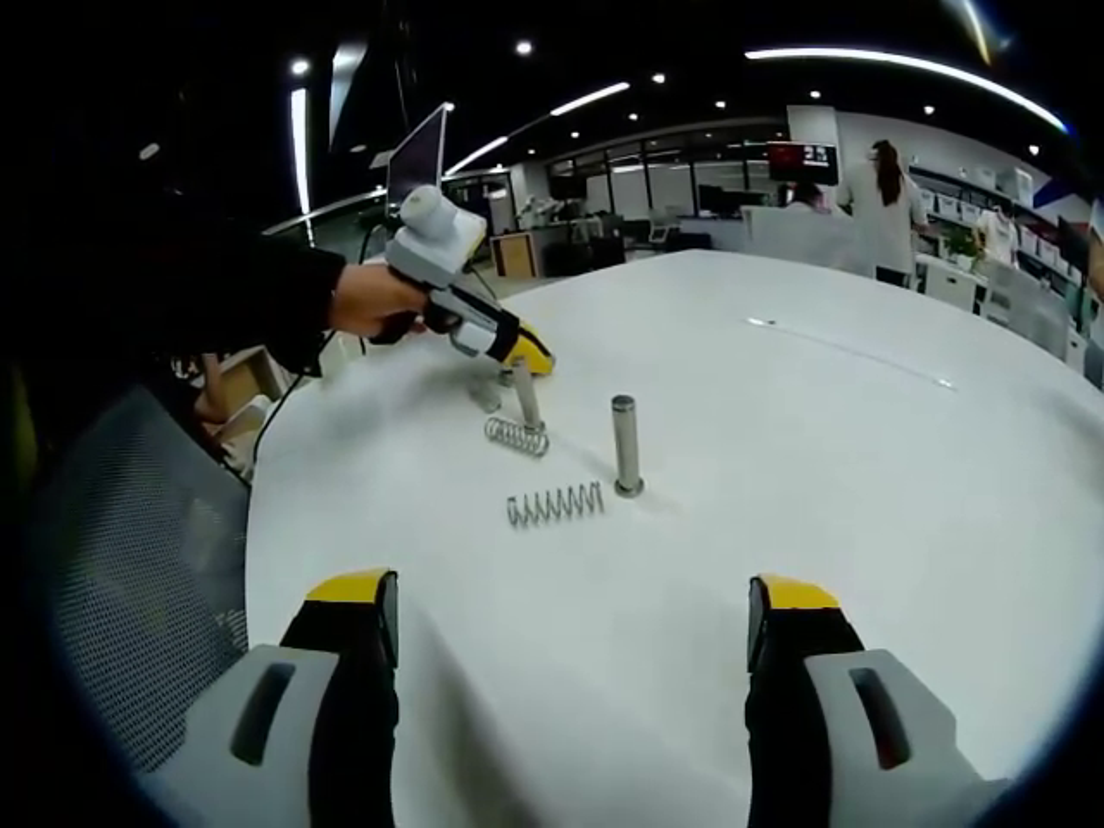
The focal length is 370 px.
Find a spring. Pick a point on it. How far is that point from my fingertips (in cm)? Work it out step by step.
Where the fingertips would meet: pixel (577, 588), depth ≈ 12.5 cm
Spring: pixel (542, 508), depth ≈ 20.4 cm
Ahead = object depth - fingertip depth = 20.4 - 12.5 = 7.9 cm
Right of the fingertips ≈ -1.8 cm
Down from the fingertips ≈ -1.3 cm
Total distance = sqrt(ahead^2 + right^2 + down^2) = sqrt(7.9^2 + (-1.8)^2 + (-1.3)^2) = 8.2 cm
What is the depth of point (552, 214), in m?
4.71
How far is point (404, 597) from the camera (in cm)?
15.9
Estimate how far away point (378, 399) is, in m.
0.38
